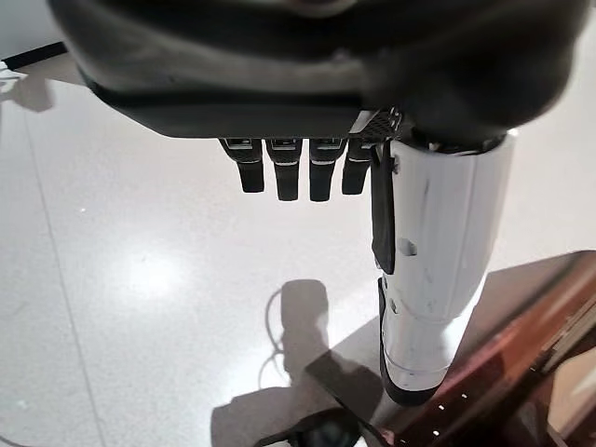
the surface at (32, 266) depth value ... 53.8 centimeters
the surface at (265, 333) depth from viewpoint ... 50.2 centimeters
the surface at (39, 287) distance to camera ... 52.3 centimeters
